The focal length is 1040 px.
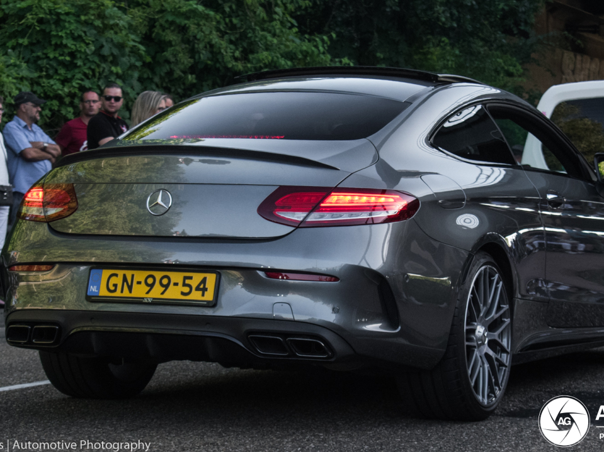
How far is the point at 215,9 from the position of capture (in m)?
14.5

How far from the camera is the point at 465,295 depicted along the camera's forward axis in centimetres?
421

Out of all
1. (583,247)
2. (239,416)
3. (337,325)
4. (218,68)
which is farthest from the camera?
(218,68)

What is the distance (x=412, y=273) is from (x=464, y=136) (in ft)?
3.24

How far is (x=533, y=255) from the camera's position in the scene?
15.9 feet

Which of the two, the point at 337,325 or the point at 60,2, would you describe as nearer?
the point at 337,325

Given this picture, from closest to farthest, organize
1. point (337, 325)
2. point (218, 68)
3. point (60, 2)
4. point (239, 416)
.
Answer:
point (337, 325), point (239, 416), point (60, 2), point (218, 68)

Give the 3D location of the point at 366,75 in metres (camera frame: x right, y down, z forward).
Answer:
(0.31, -0.73, 5.03)

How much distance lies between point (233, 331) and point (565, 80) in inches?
1126

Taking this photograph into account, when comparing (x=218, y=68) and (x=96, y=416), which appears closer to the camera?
(x=96, y=416)

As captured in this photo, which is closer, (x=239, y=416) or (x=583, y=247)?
(x=239, y=416)

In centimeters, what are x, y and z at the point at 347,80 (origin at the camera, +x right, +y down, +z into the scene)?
(21, -68, 491)

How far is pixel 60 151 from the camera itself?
9.89 m

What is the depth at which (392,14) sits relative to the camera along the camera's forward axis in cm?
1868

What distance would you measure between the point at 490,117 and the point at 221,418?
6.21 ft

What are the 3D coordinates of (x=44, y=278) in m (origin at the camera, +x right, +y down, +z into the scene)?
(-1.01, 0.21, 4.12)

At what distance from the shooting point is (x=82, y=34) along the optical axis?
11638 mm

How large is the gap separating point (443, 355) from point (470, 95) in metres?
1.36

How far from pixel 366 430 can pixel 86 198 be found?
146 cm

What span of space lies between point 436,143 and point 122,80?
8.31m

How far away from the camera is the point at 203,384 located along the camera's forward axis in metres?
5.49

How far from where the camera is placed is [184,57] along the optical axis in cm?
1301

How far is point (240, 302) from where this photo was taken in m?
3.83
